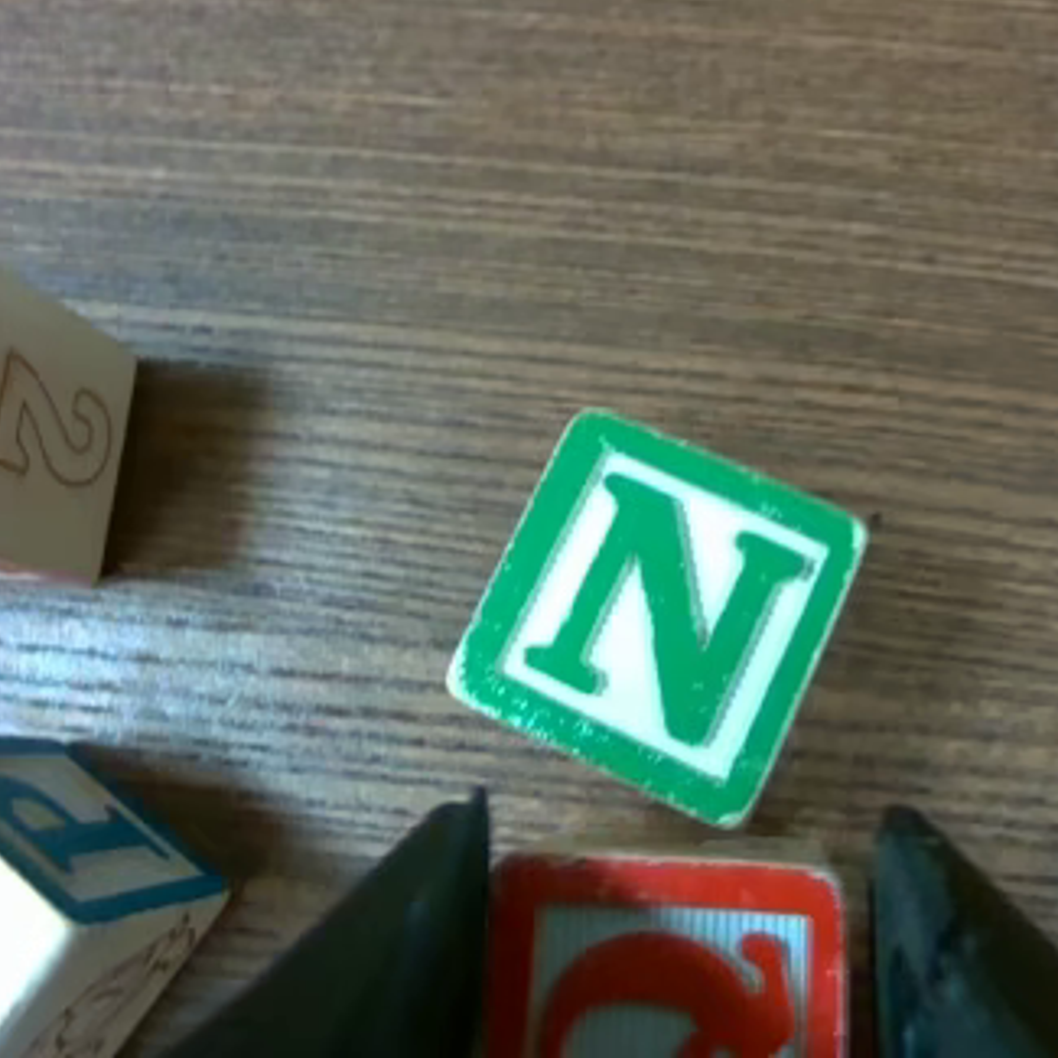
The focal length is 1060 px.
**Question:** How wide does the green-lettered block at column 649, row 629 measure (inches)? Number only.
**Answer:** 1.2

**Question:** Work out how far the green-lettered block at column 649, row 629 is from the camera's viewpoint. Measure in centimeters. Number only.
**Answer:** 9.5

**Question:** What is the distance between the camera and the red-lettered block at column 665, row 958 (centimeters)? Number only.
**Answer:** 8.4

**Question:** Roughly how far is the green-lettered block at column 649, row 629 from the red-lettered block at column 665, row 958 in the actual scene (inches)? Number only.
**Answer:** 1.1

